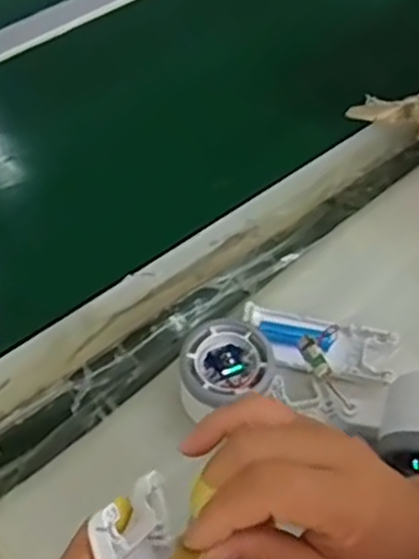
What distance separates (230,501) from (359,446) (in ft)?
0.205

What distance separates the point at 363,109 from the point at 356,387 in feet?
0.674

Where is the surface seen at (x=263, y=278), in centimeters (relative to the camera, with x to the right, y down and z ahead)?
(4.0, -0.2, 54.5)

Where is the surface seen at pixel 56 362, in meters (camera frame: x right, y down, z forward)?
(-0.107, 0.058, 0.506)

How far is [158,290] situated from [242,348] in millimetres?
110

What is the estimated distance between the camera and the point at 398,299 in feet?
1.787

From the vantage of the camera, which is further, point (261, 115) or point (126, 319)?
point (261, 115)

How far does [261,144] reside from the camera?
1.021 metres

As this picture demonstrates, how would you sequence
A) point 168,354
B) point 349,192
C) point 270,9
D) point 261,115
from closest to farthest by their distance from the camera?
1. point 168,354
2. point 349,192
3. point 270,9
4. point 261,115

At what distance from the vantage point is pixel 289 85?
930 mm

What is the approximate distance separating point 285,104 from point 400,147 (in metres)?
0.361

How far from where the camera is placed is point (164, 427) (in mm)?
471

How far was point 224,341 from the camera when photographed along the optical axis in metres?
0.457

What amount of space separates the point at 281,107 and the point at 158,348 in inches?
21.52

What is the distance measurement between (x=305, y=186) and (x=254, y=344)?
0.765 ft

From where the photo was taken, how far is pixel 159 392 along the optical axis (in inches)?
18.86

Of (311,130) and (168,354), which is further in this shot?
(311,130)

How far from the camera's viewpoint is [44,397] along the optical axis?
49.0 cm

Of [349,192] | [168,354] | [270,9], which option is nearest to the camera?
[168,354]

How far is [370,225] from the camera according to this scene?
1.878 ft

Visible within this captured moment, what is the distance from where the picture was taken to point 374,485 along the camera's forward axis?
30.6 cm

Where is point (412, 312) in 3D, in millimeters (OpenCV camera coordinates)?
(149, 23, 540)
